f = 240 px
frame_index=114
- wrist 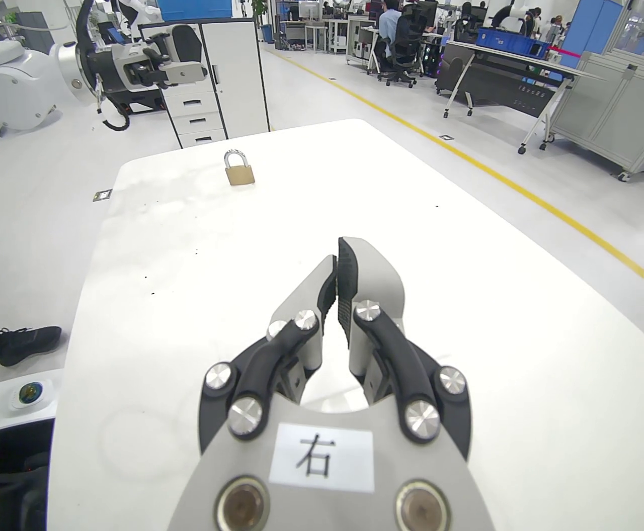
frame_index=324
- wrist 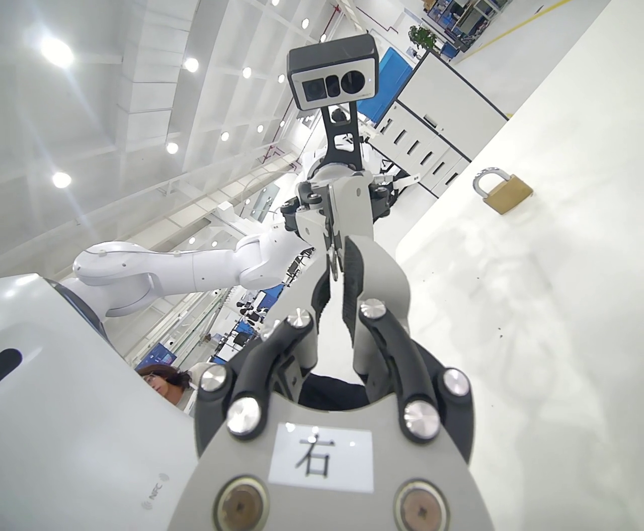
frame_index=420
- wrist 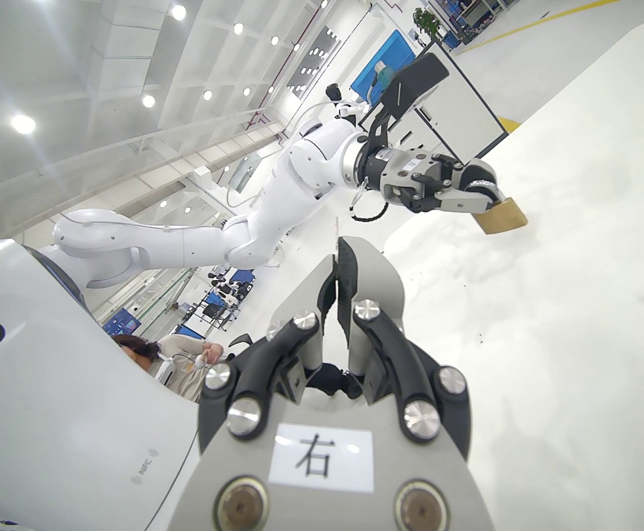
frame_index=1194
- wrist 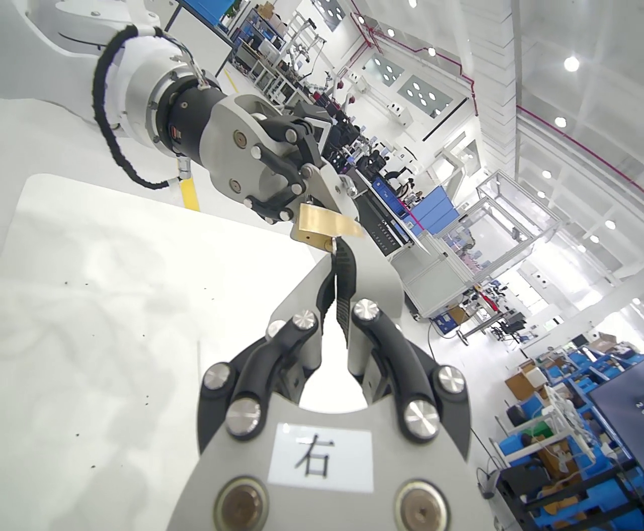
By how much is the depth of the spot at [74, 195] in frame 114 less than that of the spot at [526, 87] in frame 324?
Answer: 0.29 m
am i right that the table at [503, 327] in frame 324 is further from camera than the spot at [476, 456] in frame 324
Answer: yes
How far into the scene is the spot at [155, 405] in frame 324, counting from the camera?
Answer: 0.33 m
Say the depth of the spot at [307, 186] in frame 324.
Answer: 0.20 m
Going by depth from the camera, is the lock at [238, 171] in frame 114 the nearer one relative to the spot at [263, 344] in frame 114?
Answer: no
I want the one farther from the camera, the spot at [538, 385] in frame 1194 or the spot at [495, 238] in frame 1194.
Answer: the spot at [538, 385] in frame 1194
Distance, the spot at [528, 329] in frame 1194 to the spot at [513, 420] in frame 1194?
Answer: 3.25 m
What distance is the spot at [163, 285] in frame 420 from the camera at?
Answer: 4.94 m
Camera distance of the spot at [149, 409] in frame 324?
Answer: 0.32 m
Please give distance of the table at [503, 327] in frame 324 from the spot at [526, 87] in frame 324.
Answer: 2.87 m
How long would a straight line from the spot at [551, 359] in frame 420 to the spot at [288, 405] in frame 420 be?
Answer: 0.23 m
